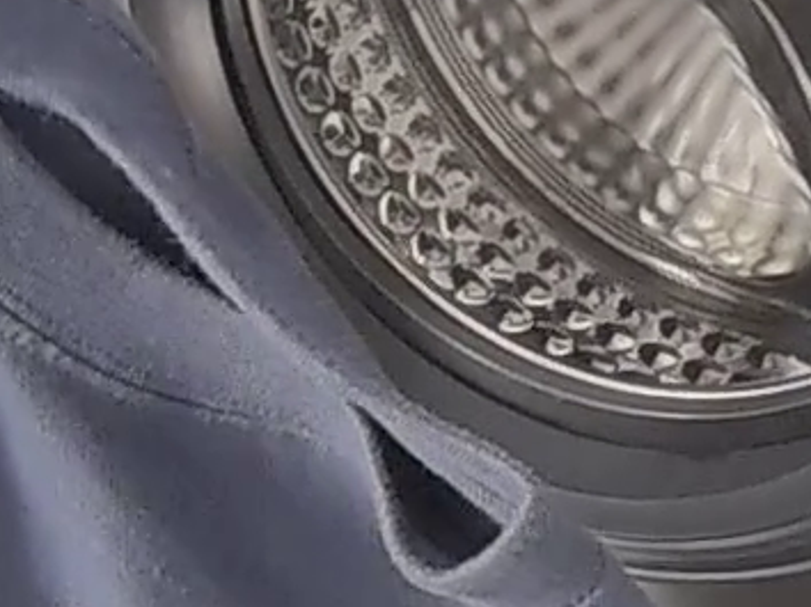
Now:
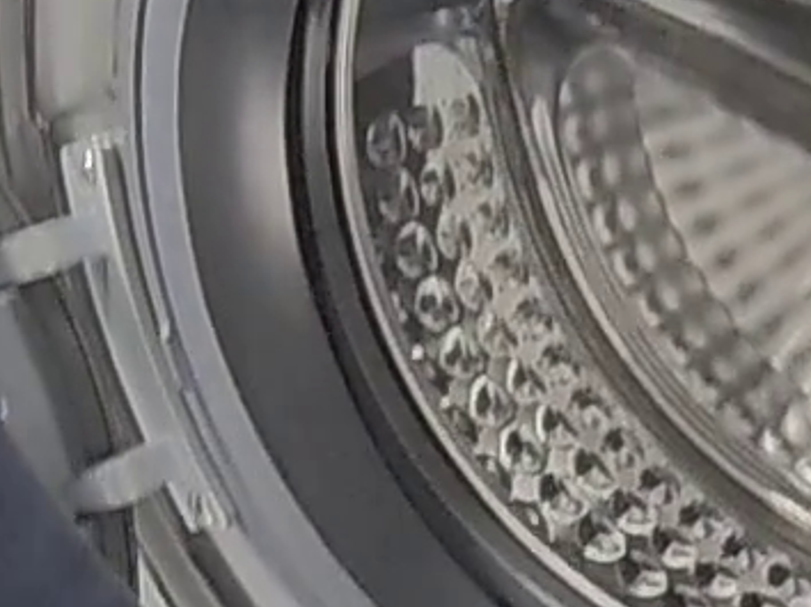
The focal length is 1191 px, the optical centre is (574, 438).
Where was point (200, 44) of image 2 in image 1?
out of view
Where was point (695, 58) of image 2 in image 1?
out of view
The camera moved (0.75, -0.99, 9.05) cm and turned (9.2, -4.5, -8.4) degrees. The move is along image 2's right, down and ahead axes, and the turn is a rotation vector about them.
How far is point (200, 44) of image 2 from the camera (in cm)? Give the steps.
In image 1: out of view, so can't triangulate
Depth by eye: about 30.4 cm
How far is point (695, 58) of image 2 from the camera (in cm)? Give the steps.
In image 1: out of view, so can't triangulate
Depth by eye: about 53.6 cm
